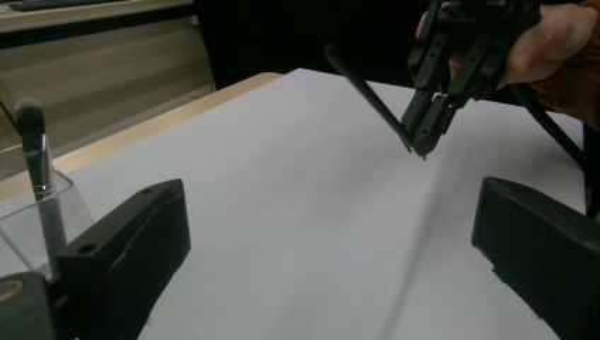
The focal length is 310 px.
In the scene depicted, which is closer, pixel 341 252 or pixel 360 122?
pixel 341 252

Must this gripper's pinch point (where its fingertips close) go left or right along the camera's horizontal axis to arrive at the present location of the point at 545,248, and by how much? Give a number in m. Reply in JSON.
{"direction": "right", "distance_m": 0.045}

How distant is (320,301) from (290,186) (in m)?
0.139

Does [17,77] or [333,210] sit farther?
[17,77]

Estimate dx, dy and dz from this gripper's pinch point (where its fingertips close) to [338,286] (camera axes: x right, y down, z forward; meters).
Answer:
(0.019, 0.082, 0.117)

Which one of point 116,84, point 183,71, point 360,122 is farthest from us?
point 183,71

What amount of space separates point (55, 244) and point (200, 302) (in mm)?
103

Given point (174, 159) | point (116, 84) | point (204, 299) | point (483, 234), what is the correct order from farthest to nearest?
point (116, 84) > point (174, 159) > point (204, 299) > point (483, 234)

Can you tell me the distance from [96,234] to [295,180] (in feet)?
0.924

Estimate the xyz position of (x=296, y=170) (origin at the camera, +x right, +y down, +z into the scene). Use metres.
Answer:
(-0.003, 0.002, 0.357)

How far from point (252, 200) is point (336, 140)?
15.4 centimetres

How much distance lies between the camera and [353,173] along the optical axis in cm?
35.0

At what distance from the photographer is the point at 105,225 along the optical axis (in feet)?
0.215

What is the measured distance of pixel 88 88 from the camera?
4.322 feet

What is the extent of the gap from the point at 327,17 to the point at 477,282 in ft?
3.616

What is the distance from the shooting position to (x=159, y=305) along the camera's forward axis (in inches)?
8.70

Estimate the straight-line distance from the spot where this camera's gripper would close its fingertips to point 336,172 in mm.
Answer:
242

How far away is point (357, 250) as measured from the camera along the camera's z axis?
25.8 cm

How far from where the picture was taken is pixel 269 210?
0.303 metres

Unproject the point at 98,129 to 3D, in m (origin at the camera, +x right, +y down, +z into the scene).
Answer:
(-0.922, -0.183, 1.398)

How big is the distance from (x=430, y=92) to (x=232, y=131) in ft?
0.958

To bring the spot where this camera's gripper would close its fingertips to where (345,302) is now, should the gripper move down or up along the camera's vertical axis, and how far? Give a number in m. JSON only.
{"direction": "down", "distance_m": 0.089}

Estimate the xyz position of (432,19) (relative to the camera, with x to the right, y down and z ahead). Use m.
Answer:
(0.102, -0.115, 0.232)

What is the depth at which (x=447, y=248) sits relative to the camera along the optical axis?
25.5 centimetres

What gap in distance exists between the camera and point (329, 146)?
15.71 inches

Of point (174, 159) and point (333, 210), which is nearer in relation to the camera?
point (333, 210)

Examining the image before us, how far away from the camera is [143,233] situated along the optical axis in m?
0.068
